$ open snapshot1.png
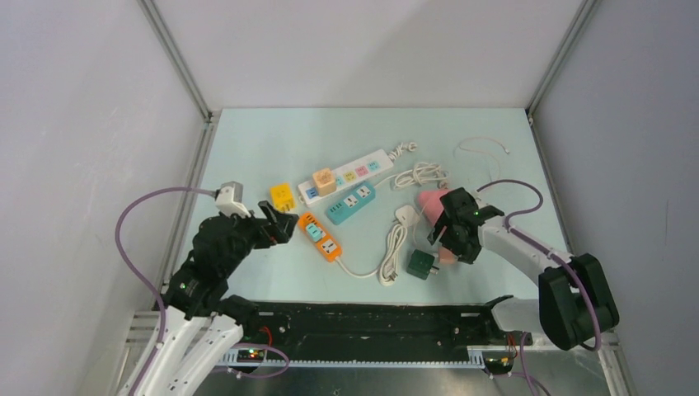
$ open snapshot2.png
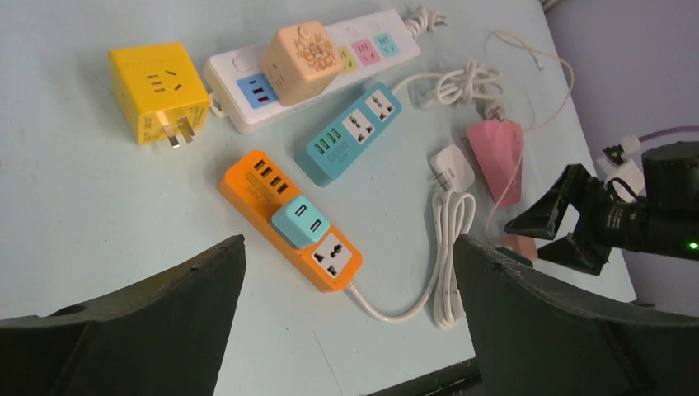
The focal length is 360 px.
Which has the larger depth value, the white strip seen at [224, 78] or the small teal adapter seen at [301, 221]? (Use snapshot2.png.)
the white strip
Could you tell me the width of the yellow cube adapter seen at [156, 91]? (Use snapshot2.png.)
2.8 inches
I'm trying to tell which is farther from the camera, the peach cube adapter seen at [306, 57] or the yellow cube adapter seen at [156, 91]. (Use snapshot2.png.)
the peach cube adapter
